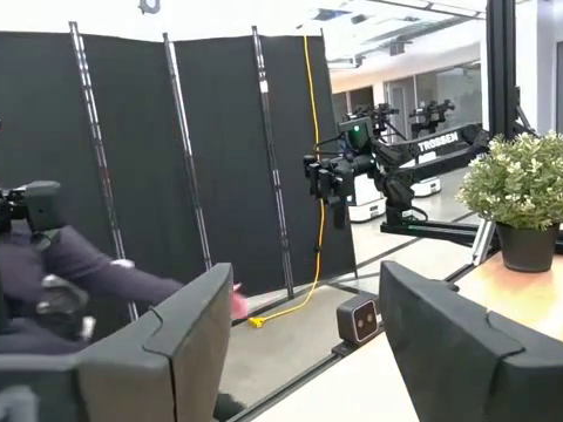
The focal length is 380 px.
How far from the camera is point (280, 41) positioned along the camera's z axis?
249.0 centimetres

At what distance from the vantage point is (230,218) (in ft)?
7.681

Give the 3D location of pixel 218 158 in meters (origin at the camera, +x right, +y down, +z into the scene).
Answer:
(-0.380, -0.315, 2.277)

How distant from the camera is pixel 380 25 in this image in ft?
13.951

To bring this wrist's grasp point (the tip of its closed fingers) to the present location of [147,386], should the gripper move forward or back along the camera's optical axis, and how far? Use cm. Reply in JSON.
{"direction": "back", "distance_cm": 6.0}

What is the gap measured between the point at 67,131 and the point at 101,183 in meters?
0.284

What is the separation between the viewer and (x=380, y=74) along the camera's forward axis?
4359 mm

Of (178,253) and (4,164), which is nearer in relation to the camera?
(4,164)

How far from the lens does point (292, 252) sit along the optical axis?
2.620 metres

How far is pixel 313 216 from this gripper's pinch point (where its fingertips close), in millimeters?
2593

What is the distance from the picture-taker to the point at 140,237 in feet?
6.579

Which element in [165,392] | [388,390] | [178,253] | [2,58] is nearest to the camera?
[165,392]

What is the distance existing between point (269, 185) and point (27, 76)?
141.7 centimetres

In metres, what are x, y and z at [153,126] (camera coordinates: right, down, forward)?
(-0.699, -0.462, 2.030)

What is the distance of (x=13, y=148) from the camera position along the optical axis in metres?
1.622

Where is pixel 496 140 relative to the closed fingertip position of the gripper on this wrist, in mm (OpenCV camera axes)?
(322, -128, 477)

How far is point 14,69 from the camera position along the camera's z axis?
161.2 cm

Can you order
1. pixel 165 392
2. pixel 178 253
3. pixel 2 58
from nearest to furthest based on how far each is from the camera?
pixel 165 392 < pixel 2 58 < pixel 178 253

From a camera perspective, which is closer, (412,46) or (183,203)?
(183,203)

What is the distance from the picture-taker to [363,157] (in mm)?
820

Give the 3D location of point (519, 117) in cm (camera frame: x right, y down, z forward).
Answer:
(39.8, -15.6, 64.2)

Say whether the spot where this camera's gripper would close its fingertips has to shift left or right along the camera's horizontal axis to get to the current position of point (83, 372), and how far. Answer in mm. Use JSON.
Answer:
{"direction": "left", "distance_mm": 26}

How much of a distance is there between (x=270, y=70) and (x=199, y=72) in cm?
48.6

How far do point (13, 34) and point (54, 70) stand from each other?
203 mm

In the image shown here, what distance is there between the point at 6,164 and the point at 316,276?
1.970 meters

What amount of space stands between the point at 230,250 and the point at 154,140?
2.630ft
